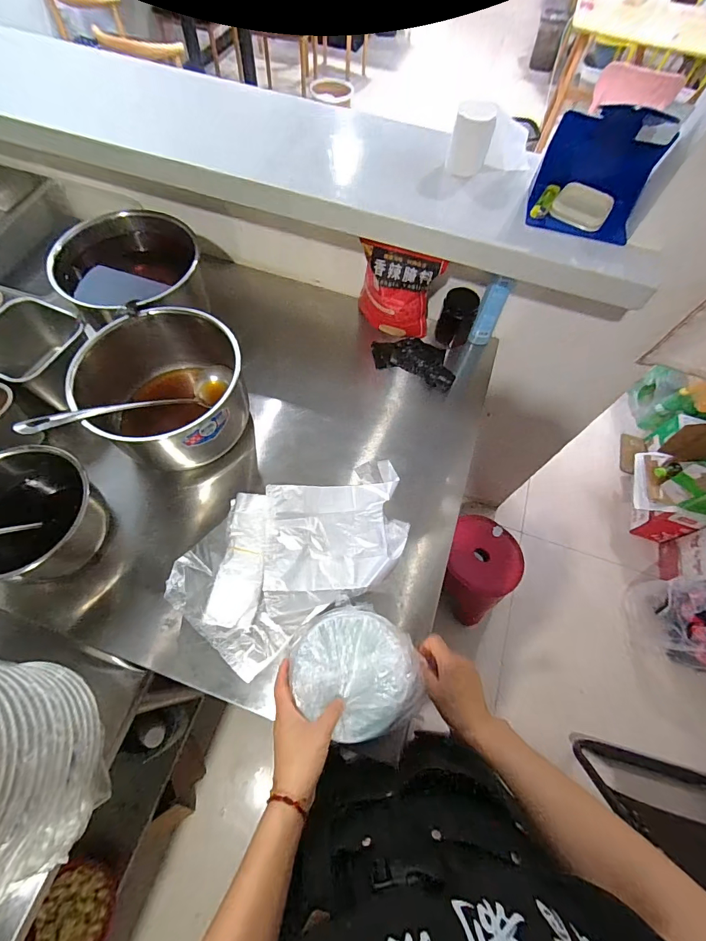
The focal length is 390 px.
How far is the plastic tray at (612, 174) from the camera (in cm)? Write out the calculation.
Edge pixels: (631, 106), (568, 235)
Actual size: about 21.7 cm
Size in the image = sqrt((631 - 568)^2 + (235 - 106)^2) = 144 px
Depth = focal length * actual size / size in the image = 390 * 21.7 / 144 = 58.8 cm
